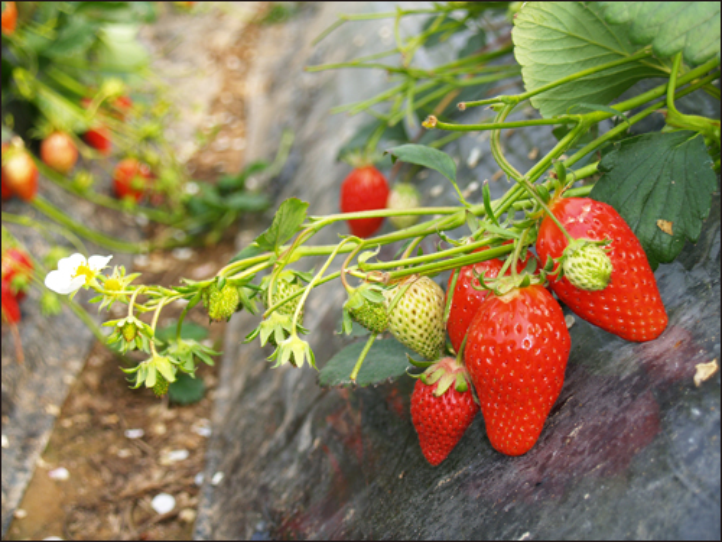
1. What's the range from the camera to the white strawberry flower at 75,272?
approximately 31.4 centimeters
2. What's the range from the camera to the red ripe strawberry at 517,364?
approximately 30.0 centimeters
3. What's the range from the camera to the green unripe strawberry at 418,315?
approximately 31.9 centimeters
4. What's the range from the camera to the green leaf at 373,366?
approximately 35.5 centimeters
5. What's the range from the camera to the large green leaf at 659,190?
approximately 32.3 centimeters
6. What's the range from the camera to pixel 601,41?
approximately 33.2 centimeters
